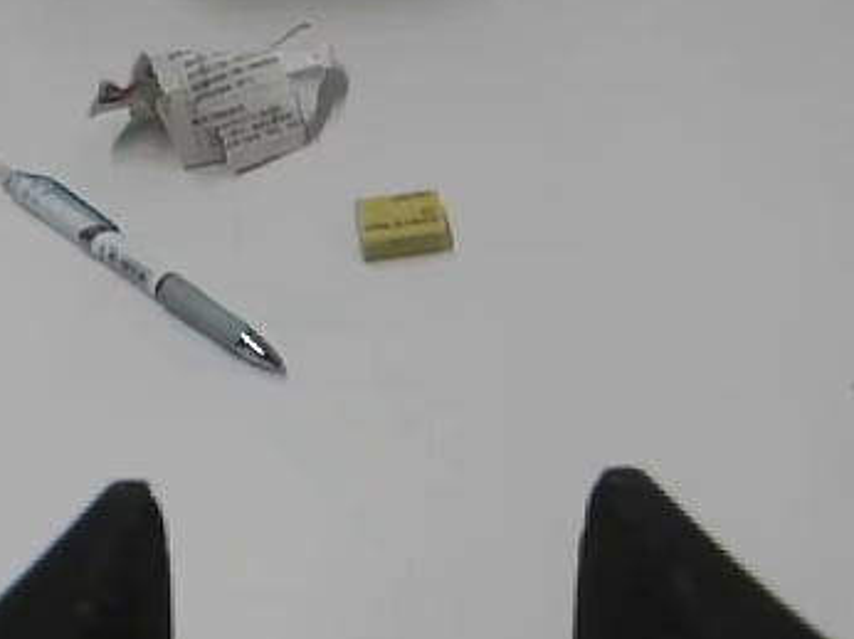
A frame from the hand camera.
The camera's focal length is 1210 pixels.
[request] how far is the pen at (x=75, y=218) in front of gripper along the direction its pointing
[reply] 0.326 m
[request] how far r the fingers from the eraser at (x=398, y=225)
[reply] 0.321 m
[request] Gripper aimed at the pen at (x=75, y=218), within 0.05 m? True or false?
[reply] false
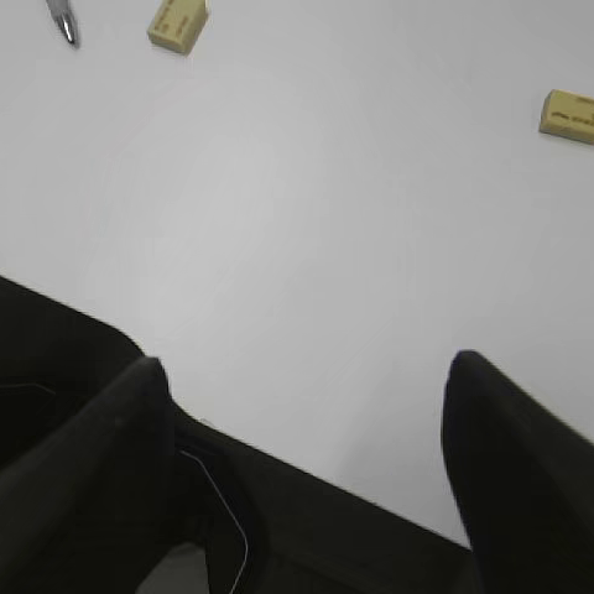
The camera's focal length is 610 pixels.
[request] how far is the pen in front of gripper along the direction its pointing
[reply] 0.272 m
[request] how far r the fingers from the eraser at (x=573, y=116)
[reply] 0.270 m
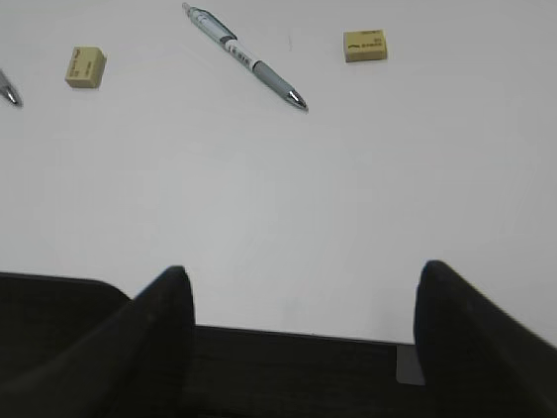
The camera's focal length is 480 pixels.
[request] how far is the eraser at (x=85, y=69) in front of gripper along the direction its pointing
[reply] 0.301 m
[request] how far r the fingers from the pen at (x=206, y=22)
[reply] 0.344 m
